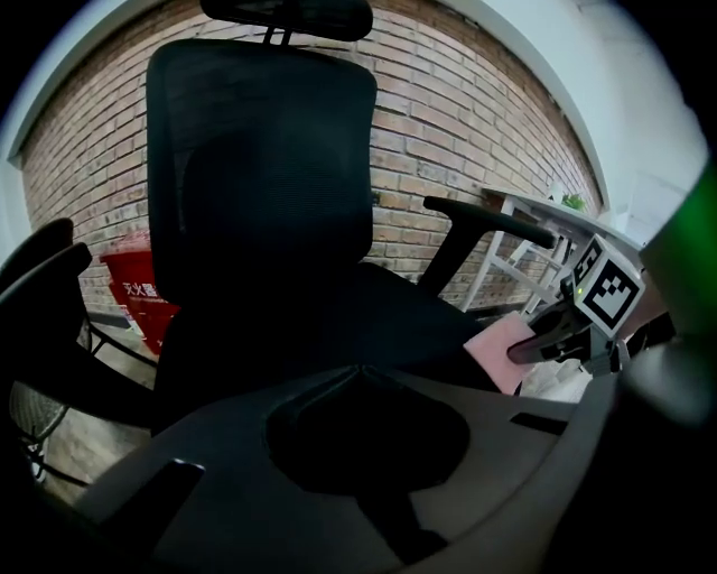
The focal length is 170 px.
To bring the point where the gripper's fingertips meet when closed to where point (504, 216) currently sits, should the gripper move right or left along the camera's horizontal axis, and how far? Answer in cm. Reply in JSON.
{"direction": "right", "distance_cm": 23.5}

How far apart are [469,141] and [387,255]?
540 millimetres

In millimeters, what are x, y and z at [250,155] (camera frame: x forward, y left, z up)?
(228, 193, 229)

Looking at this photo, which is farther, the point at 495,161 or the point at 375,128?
the point at 495,161

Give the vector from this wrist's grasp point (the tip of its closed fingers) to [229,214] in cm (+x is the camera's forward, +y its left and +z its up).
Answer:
(13.2, 23.5, 17.4)

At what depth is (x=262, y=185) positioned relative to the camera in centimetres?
25.9

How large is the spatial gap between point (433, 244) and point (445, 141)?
0.384 metres

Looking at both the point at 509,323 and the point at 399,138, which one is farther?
the point at 399,138

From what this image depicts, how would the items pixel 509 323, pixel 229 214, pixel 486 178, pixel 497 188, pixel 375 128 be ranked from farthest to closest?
pixel 486 178, pixel 497 188, pixel 375 128, pixel 229 214, pixel 509 323

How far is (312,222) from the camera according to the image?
336mm

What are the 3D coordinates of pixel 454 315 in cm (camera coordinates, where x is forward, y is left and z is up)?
(28.0, -17.4, -5.9)

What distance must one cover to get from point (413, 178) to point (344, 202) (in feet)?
1.000

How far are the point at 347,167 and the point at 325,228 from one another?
14.6 cm

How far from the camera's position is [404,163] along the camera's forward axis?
1.511ft

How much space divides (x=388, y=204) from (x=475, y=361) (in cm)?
50.0

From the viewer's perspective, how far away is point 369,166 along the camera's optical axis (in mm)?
356

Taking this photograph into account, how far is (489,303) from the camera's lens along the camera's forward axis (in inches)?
39.34

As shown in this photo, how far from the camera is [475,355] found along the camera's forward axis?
0.654 feet

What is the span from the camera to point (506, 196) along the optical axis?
445 mm

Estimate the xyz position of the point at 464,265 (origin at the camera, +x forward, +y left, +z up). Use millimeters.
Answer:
(739, -513, 87)

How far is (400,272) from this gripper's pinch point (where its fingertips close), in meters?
0.605

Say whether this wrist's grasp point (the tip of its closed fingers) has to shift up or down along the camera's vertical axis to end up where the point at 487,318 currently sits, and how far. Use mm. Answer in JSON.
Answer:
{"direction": "down", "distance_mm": 219}

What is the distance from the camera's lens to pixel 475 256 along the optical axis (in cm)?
72.5

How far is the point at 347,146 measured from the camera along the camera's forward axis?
0.318 m

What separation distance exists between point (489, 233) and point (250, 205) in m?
0.919

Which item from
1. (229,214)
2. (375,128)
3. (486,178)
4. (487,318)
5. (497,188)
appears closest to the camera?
(229,214)

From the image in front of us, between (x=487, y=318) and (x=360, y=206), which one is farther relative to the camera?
(x=487, y=318)
